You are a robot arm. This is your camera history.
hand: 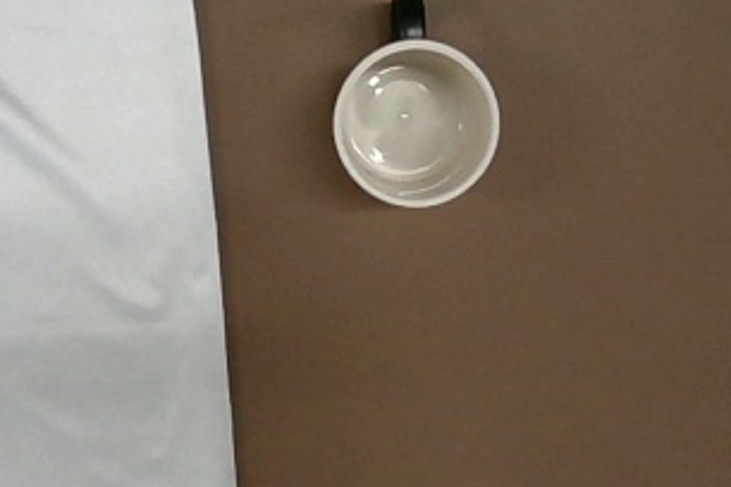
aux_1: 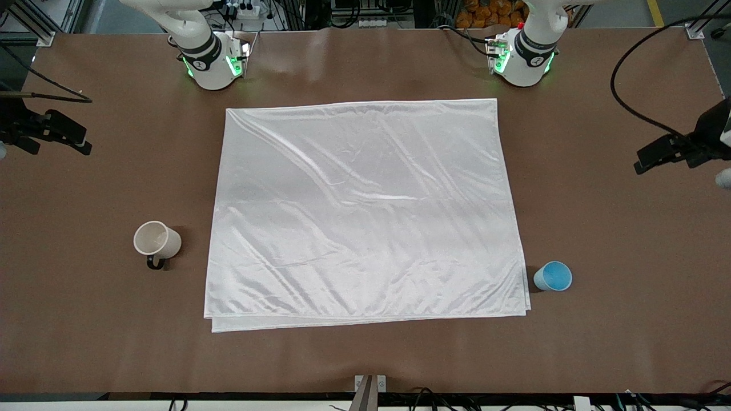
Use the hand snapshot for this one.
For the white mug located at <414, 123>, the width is 4 inches.
